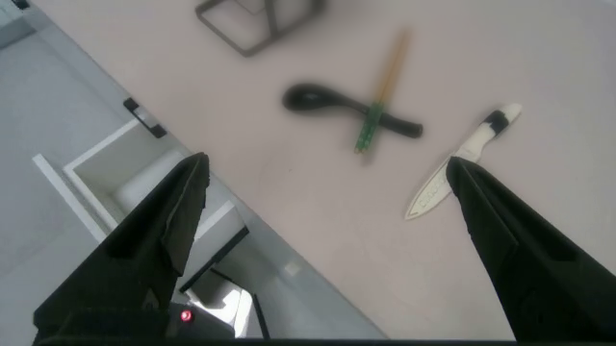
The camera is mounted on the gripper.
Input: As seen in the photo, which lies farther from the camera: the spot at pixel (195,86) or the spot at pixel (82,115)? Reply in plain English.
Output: The spot at pixel (82,115), it's more distant.
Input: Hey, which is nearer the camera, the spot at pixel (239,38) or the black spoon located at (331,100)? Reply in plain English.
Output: It's the black spoon located at (331,100).
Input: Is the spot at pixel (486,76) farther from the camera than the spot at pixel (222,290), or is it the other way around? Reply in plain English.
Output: That's the spot at pixel (222,290).
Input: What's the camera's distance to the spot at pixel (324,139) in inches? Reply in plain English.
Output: That's 14.0 in.
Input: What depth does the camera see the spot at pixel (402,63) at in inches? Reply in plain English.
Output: The depth is 15.8 in.
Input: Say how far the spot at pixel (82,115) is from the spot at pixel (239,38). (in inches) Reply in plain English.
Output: Somewhere around 41.4 in.
